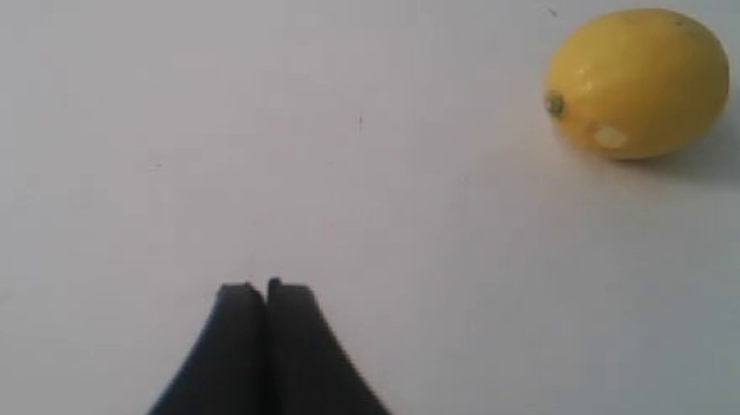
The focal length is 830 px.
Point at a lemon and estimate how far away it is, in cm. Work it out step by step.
Location: (638, 83)
Edges: (637, 9), (637, 160)
Span in the image = 160 - 9 = 151 px
Real span ≈ 5.5 cm
Depth = focal length * real span / span in the image = 830 * 5.5 / 151 = 30.2 cm
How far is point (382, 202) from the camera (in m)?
0.309
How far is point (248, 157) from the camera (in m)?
0.329
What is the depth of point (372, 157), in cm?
32.7
